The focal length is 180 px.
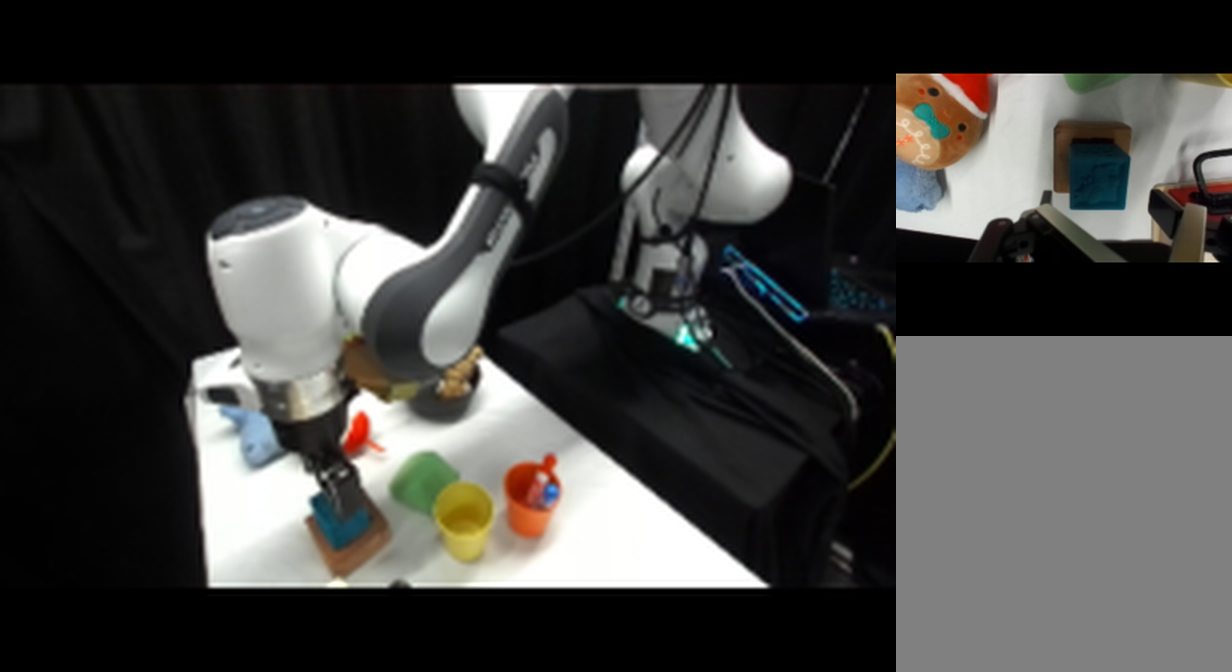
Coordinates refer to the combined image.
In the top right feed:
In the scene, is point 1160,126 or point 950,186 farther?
point 950,186

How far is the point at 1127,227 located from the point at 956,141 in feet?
0.89

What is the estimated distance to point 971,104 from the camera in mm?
191

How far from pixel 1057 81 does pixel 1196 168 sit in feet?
0.63

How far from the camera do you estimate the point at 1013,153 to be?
25.7 centimetres

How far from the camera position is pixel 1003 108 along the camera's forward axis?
23.5cm

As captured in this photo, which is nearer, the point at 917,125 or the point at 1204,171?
the point at 917,125

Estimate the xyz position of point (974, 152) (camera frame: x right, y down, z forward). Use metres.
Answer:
(-0.128, -0.026, 0.258)

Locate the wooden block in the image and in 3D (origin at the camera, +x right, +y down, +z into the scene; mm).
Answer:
(1093, 132), at (32, -42, 203)

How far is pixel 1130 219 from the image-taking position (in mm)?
291

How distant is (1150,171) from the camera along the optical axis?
26.2 centimetres

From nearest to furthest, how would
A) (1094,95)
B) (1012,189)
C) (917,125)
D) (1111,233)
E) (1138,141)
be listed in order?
1. (917,125)
2. (1094,95)
3. (1138,141)
4. (1012,189)
5. (1111,233)

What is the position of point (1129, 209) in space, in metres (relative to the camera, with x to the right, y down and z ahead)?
(0.101, 0.061, 0.285)

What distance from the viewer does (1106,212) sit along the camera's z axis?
0.945 feet

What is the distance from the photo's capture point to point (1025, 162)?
0.858ft

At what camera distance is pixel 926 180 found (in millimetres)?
236

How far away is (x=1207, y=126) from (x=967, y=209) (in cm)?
36.9

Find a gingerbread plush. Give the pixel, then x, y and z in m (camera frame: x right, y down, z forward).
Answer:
(934,120), at (-0.127, -0.048, 0.176)

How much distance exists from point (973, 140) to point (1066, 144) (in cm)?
10.8

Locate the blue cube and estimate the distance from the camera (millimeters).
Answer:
(1099, 177), 172 millimeters
